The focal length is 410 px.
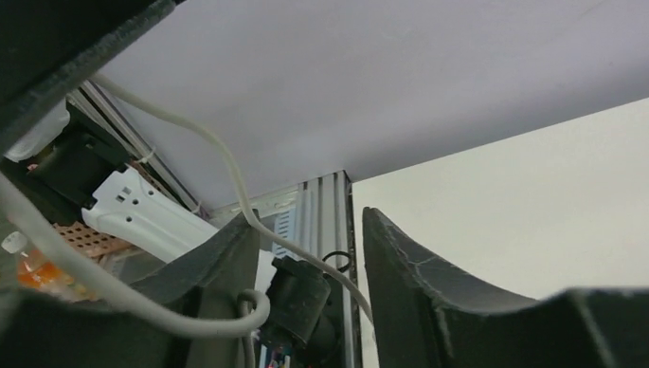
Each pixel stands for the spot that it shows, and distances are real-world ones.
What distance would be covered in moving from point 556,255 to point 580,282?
40mm

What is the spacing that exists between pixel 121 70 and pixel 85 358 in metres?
0.669

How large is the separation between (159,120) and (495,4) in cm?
54.0

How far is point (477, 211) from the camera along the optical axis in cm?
56.8

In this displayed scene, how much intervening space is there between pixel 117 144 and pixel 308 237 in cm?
33.1

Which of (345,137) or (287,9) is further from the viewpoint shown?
(345,137)

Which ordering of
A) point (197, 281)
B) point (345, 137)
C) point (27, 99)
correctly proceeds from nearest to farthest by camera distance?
point (27, 99), point (197, 281), point (345, 137)

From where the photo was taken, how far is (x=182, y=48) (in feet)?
1.926

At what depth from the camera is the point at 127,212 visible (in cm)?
39.4

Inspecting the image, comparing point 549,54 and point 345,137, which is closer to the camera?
point 549,54

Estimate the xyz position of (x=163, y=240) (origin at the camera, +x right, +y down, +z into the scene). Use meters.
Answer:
(-0.159, 0.055, 0.401)

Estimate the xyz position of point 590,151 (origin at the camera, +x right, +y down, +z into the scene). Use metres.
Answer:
(0.363, -0.045, 0.563)

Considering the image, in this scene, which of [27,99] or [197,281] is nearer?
[27,99]

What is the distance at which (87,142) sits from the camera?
39.6 cm

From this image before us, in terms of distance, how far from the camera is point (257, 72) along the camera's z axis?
613 mm

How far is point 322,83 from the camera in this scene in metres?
0.626

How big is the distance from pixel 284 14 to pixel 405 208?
329mm

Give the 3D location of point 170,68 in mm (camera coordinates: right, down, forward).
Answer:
(-236, -175, 609)

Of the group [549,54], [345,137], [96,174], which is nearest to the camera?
[96,174]

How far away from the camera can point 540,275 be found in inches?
18.75

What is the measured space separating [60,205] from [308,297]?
0.256 m

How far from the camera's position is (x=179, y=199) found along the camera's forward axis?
772mm

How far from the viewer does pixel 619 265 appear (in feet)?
1.480
